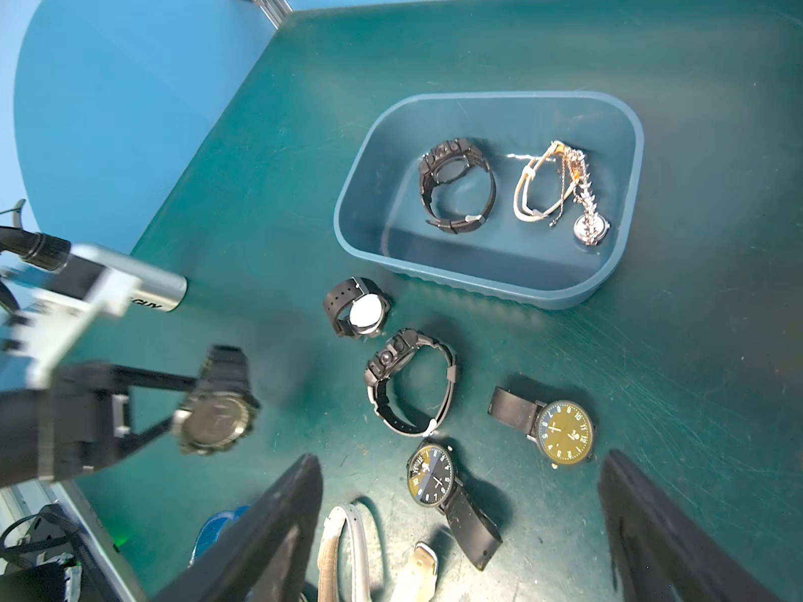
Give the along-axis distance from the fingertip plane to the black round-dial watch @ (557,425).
0.110m
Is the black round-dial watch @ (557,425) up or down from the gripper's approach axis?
down
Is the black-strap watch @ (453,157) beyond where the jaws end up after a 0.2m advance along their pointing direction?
yes
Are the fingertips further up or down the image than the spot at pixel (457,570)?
up
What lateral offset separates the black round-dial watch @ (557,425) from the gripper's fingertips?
0.073m to the right
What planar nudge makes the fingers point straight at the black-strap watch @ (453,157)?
0.000m to the right; 0.049m up
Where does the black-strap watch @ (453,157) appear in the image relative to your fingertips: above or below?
above
